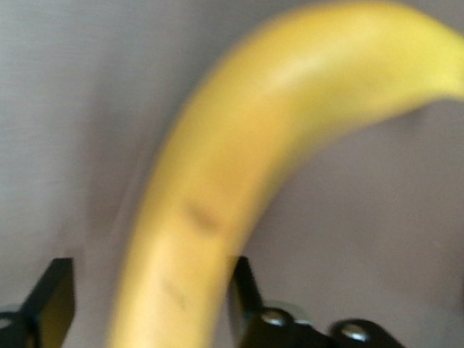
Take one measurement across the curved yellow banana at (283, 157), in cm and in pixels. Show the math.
Real size ≈ 12.3 cm
Edge pixels: (119, 294), (443, 25)
Size in the image = √((443 - 119)² + (294 - 25)²) = 421 px
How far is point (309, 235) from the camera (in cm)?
18.6
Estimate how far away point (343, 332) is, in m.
0.105
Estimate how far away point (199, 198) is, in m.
0.116
